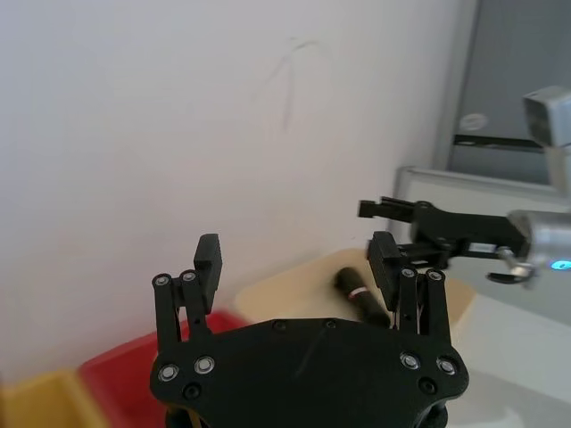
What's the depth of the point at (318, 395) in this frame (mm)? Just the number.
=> 107
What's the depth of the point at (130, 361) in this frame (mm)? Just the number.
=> 392
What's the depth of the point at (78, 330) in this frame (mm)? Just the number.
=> 375
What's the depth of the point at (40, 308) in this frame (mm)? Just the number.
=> 342
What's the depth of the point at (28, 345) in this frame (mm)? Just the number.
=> 338
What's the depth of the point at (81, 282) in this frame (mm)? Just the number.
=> 370
